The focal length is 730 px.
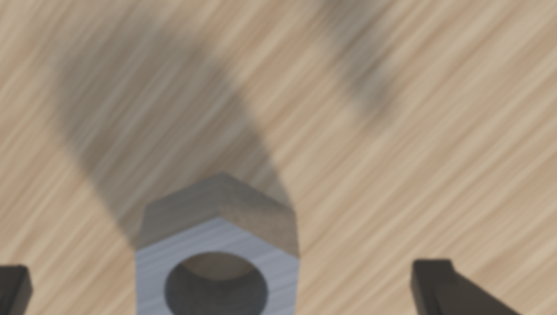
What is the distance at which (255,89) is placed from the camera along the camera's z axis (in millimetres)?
144

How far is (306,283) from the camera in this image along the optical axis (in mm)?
168

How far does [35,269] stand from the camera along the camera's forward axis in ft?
0.538

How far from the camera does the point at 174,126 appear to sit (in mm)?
147

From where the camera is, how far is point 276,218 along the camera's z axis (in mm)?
150
